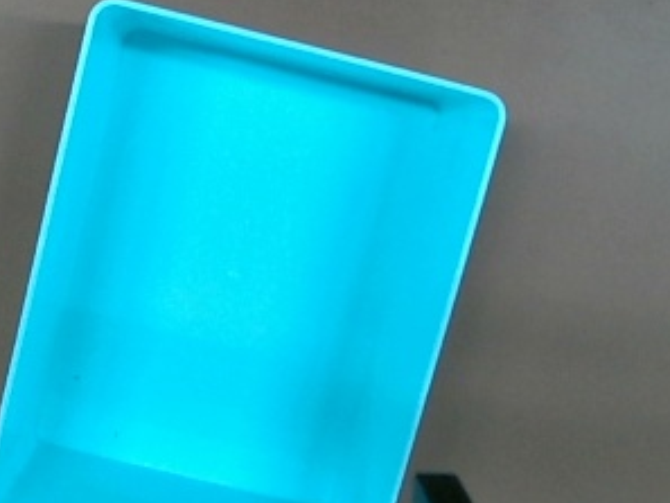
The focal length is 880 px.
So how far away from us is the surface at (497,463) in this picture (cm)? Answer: That's 65.7 centimetres.
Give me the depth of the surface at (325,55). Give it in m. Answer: Its depth is about 0.470 metres.
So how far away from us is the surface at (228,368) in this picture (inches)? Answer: Looks like 24.3 inches.
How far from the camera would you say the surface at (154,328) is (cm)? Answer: Close to 60.3 centimetres.
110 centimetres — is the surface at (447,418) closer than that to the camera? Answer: Yes.
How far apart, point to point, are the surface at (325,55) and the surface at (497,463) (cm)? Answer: Close to 33.8 centimetres.
